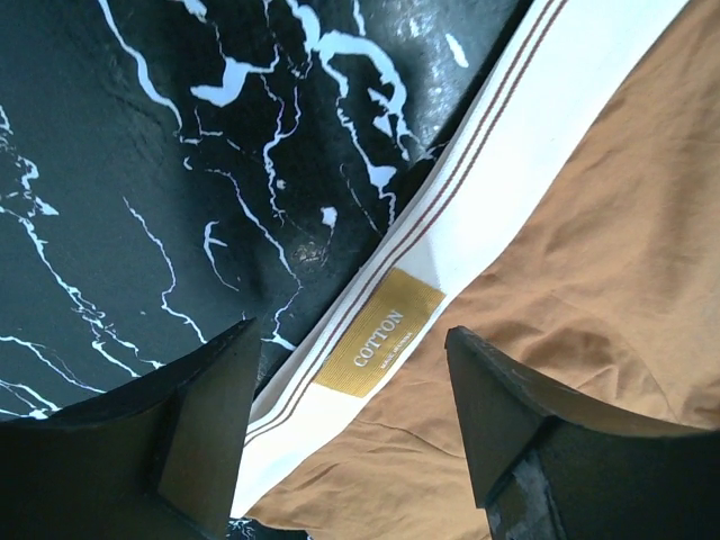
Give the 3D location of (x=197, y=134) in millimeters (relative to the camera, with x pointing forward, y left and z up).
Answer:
(121, 46, 39)

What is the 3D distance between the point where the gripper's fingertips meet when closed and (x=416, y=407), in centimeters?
6.6

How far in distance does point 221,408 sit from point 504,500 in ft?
0.21

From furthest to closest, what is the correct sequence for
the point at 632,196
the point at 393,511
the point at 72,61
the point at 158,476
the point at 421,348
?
the point at 393,511 → the point at 421,348 → the point at 632,196 → the point at 72,61 → the point at 158,476

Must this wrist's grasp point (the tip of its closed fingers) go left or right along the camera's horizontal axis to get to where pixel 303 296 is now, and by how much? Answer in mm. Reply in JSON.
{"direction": "left", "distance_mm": 19}

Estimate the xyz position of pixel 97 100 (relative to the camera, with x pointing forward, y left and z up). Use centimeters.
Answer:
(11.4, 6.9, 4.5)

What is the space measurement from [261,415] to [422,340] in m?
0.07

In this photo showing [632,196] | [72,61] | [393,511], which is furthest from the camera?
[393,511]

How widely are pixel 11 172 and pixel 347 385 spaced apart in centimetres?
12.9

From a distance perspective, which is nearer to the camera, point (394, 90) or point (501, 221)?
point (394, 90)

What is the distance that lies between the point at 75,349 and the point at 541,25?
0.18 metres

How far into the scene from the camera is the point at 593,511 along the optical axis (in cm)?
6.2

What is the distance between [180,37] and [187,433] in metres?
0.09

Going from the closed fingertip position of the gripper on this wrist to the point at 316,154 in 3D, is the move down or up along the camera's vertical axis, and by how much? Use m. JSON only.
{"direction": "up", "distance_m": 0.054}

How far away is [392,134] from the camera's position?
12.7 cm

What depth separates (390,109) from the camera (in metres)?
0.12

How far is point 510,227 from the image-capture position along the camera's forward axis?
143mm

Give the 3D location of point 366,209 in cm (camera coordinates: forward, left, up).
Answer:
(14.0, -0.1, 2.0)

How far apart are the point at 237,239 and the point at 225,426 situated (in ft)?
0.20

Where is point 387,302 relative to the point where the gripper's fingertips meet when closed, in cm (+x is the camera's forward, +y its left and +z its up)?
(0.7, -1.1, 0.9)

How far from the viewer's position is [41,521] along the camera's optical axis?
4.9cm

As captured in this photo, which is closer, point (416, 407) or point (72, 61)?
point (72, 61)

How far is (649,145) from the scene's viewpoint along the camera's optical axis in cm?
13.1

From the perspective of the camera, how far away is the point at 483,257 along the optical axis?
0.15 meters

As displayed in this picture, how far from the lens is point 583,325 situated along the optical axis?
0.562ft

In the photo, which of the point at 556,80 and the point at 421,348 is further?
the point at 421,348

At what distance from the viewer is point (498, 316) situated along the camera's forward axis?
0.545 ft
